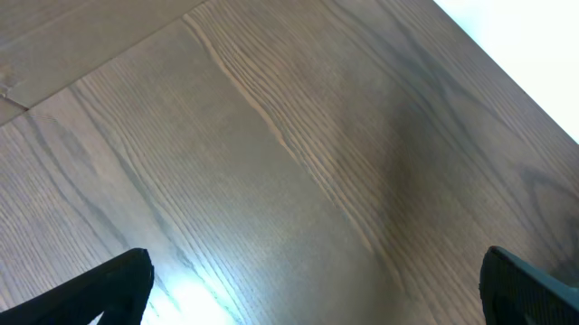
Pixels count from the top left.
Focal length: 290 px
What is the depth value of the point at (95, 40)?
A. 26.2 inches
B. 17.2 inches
B
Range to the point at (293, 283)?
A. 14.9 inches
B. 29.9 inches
A
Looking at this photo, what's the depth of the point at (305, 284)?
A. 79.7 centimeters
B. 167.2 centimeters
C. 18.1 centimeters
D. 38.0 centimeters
D
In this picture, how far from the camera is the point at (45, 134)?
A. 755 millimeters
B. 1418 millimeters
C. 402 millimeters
C
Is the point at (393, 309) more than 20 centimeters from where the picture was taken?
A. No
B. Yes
B
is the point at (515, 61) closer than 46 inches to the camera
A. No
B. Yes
B
